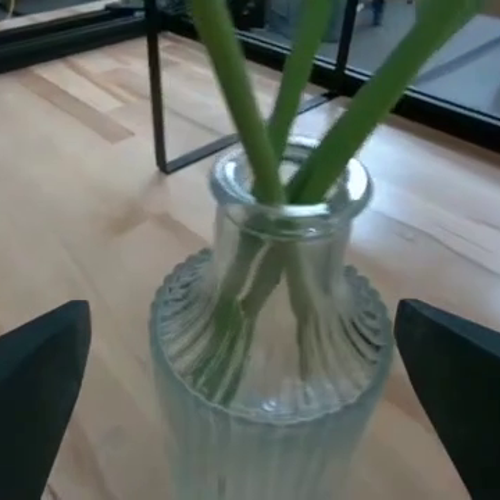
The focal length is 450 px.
> Distance between end-effector fingertips and the small vase, in inches? Leave out the unit.
0.8
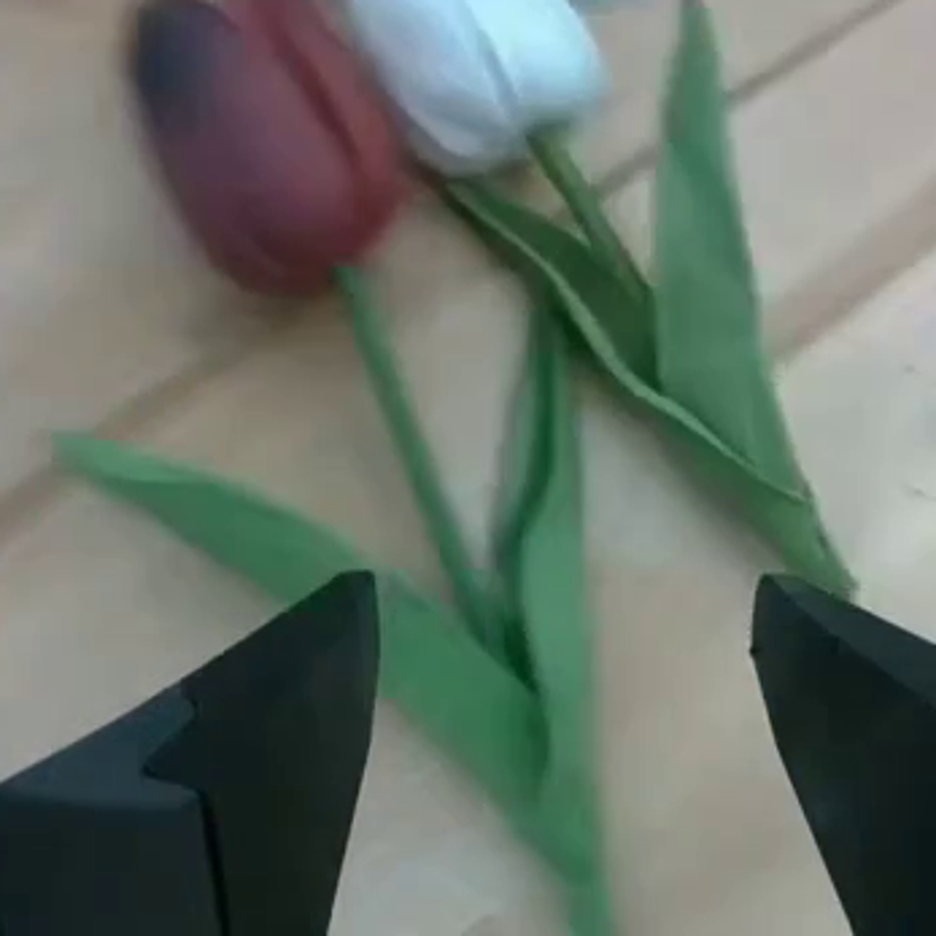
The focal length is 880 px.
> Distance between end-effector fingertips and the white tulip at (x=473, y=36), in inches? Leave out the unit.
3.4
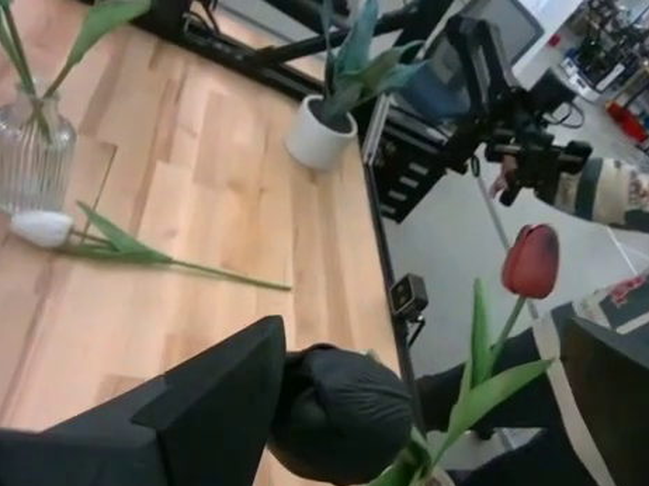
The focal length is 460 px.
> Distance between end-effector fingertips and the small vase at (x=33, y=142), in inches? Leave out the unit.
17.0
